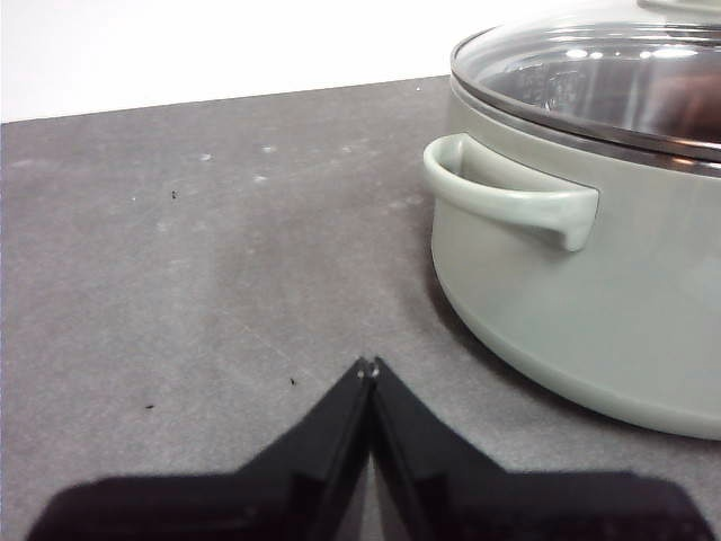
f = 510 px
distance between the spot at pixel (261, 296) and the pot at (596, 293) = 21 centimetres
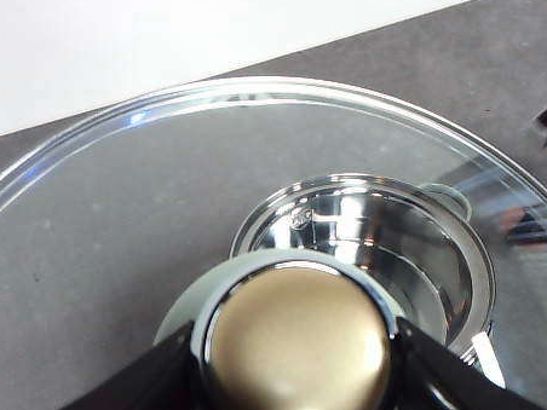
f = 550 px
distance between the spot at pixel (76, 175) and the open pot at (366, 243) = 44 centimetres
